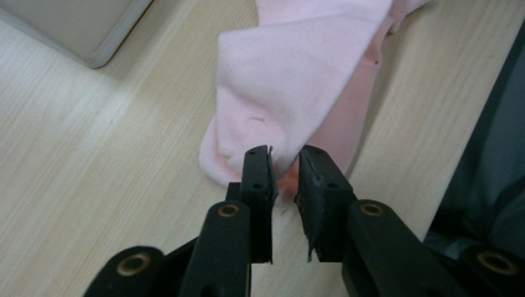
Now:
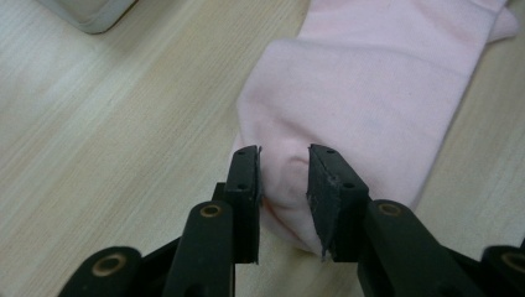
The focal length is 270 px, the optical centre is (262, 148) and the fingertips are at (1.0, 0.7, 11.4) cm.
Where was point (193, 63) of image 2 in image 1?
[173, 80]
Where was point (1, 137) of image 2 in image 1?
[35, 159]
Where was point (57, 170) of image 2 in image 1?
[76, 179]
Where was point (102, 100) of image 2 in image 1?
[106, 121]
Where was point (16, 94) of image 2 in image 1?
[43, 125]
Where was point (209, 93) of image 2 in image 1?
[186, 103]
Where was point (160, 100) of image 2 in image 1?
[149, 114]
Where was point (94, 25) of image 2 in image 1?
[96, 61]
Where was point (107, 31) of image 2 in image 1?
[106, 64]
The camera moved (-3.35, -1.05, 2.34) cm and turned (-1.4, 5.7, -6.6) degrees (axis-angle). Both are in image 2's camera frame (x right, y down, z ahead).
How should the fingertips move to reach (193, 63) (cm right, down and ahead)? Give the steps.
In image 1: (173, 80)
Lens distortion: small
Without the rotation = (173, 80) rotated by (1.4, -5.7, 6.6) degrees = (151, 58)
Parallax in x = 151 - 193 = -42 px
Pixels from centre = 151 - 262 = -111 px
Depth = (focal length * move right - pixels from centre * move ahead) / parallax = (270 * (-3.35) - (-111) * 2.34) / (-42) = (-904.5 - (-259.74)) / (-42) = -644.76 / (-42) = 15.4 cm
Right of the camera = (x - centre x) * depth / focal length = (193 - 262) * 15.4 / 270 = -3.9 cm
Down from the camera = (y - centre y) * depth / focal length = (63 - 148) * 15.4 / 270 = -4.8 cm
From the fingertips = (right, down, depth) - fingertips = (-3.9, -4.8, 15.4) - (1.0, 0.7, 11.4) = (-4.9, -5.5, 4.0) cm
If I closed now, would that point be between the fingertips? no
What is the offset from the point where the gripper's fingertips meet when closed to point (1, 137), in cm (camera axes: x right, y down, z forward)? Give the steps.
In image 1: (35, 159)
Lens distortion: small, but the shift is too small to rely on once the turn is undone
Depth ~ 15.7 cm
Right of the camera = (x - centre x) * depth / focal length = (1 - 262) * 15.7 / 270 = -15.2 cm
Down from the camera = (y - centre y) * depth / focal length = (137 - 148) * 15.7 / 270 = -0.6 cm
From the fingertips = (right, down, depth) - fingertips = (-15.2, -0.6, 15.7) - (1.0, 0.7, 11.4) = (-16.2, -1.3, 4.3) cm
If I closed now, would that point be between the fingertips? no
